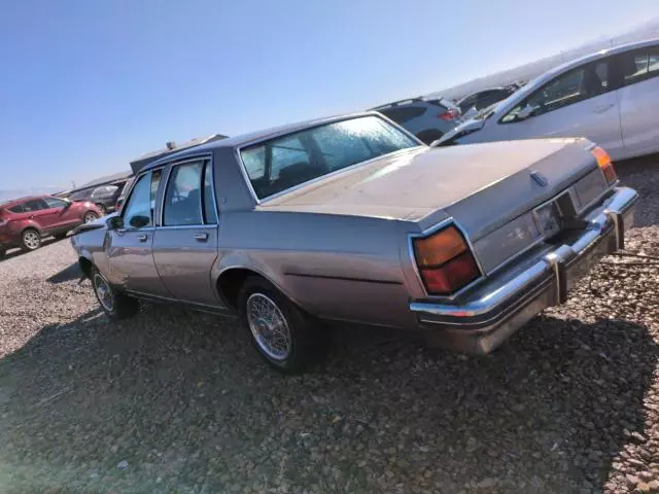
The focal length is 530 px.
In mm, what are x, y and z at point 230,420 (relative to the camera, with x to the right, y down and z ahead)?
(-612, 1069, 3250)

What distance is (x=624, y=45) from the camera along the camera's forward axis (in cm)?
646

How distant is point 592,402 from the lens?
260 centimetres

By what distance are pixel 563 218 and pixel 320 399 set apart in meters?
1.77

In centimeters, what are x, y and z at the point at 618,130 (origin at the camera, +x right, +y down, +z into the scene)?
(354, -143, 646)

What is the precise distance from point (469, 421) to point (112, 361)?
10.9ft

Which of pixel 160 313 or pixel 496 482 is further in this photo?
pixel 160 313

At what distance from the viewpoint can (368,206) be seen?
270cm

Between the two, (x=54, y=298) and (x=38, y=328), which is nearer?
(x=38, y=328)

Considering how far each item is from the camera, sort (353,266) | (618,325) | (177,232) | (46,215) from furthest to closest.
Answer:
1. (46,215)
2. (177,232)
3. (618,325)
4. (353,266)

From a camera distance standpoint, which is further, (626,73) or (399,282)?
(626,73)

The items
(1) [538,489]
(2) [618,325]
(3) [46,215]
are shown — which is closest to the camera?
(1) [538,489]

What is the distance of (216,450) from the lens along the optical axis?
9.77 ft

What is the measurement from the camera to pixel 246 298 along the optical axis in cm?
352

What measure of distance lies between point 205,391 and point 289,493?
139 centimetres

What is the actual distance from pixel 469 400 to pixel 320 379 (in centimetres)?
100

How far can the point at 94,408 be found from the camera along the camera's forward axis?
12.8ft

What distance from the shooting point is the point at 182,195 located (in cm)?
401

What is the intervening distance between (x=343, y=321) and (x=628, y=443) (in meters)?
1.44

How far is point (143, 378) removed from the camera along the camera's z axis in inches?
165

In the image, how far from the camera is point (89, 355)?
5.01m

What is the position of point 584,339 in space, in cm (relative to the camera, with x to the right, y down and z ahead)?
(154, 56, 318)

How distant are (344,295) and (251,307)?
1020 millimetres
